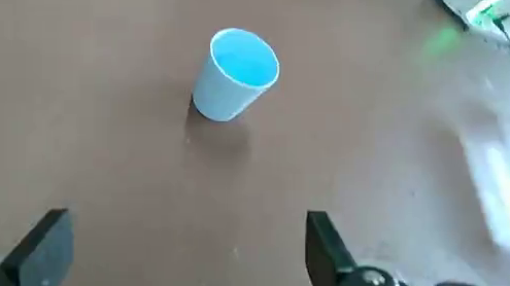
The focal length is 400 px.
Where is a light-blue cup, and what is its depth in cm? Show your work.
Pixel: (241, 68)
Endpoints: (222, 120), (253, 33)
Size in pixels = sqrt((253 - 222)^2 + (120 - 33)^2) = 92 px
Actual size: about 10.0 cm
Depth = focal length * actual size / size in pixels = 400 * 10.0 / 92 = 43.5 cm
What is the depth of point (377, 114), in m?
0.573
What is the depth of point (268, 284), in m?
0.363
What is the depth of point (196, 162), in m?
0.413
